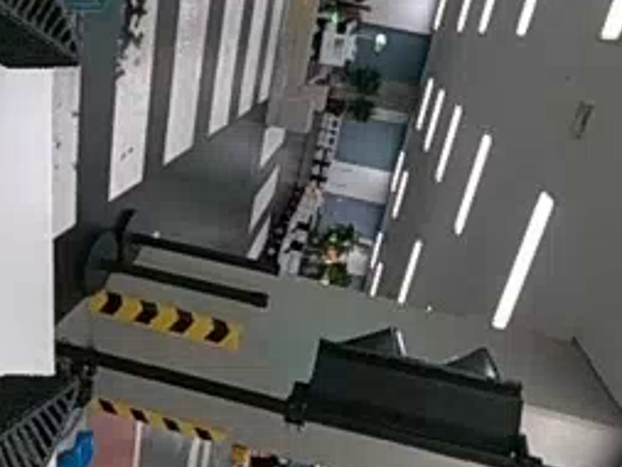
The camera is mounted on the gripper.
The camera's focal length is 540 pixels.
**What's the depth of point column 591, row 396 in this frame? Tell me briefly.**
Estimated at 9.1 ft.

**is point column 301, row 202 closer than 20 ft to the camera
Write 1 for yes and 0 for no.**
0

**If you measured straight from point column 591, row 396 to point column 28, row 347 with a ruler, what would you get? Answer in a sentence.**
My estimate is 9.2 ft.

**dist point column 610, row 158 to point column 301, row 202? Tell me briefly.**
Straight line: 30.1 ft.

**Tell me how far it is between point column 561, row 463 and point column 232, row 97. Answer in a sentence.**
They're about 11.8 ft apart.

**Point column 232, row 97 is how far from the camera? Tell me briefly.**
About 15.2 ft from the camera.

**i need the depth for point column 561, row 463
Answer in a sentence.**
It's 8.6 ft away.

